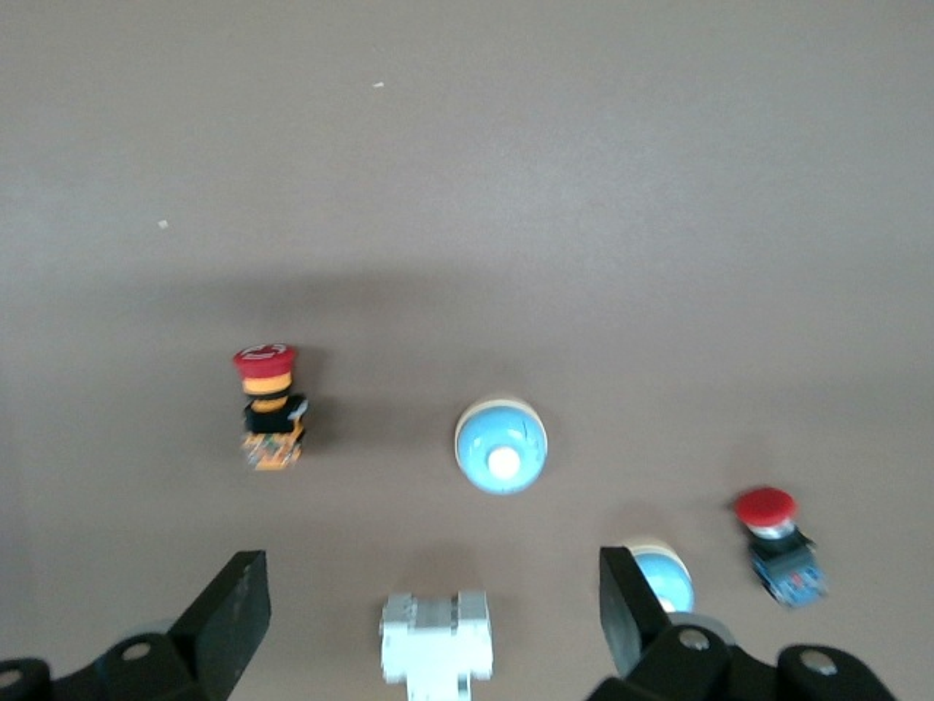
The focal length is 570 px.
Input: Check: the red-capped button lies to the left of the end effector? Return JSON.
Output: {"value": true}
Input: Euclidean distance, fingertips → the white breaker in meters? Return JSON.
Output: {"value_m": 0.271}
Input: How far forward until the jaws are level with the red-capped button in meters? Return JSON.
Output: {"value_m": 0.203}
